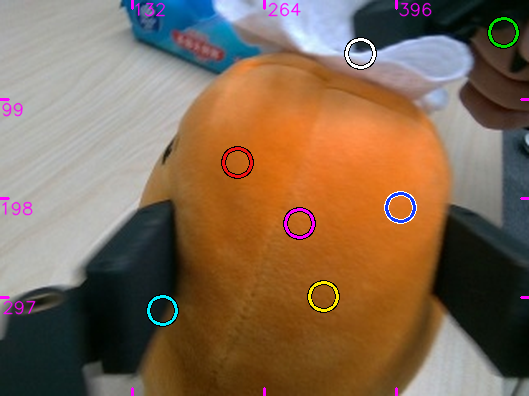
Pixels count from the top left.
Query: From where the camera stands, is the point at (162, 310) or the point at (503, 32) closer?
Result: The point at (162, 310)
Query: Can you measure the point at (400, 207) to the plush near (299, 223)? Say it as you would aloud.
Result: Two centimetres
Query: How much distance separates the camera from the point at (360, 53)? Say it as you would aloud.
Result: Nine centimetres
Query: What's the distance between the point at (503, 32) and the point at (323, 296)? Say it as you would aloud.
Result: Thirteen centimetres
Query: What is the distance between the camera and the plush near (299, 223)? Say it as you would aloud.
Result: Seven centimetres
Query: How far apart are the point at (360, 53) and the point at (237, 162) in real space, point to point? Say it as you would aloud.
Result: Four centimetres
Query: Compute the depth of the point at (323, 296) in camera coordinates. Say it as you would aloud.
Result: Seven centimetres
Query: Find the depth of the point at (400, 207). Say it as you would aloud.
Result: Eight centimetres
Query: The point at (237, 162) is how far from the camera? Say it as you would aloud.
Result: Eight centimetres
